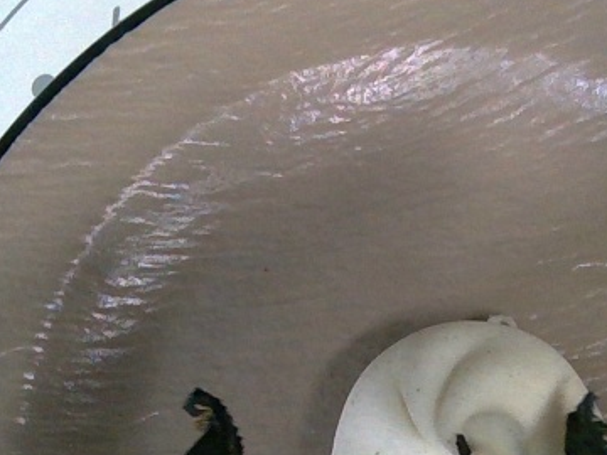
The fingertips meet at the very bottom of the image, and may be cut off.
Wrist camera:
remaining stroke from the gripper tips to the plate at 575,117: 5.4 centimeters
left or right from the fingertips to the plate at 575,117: Right
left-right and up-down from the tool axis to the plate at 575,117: 3.9 centimeters right and 3.4 centimeters up
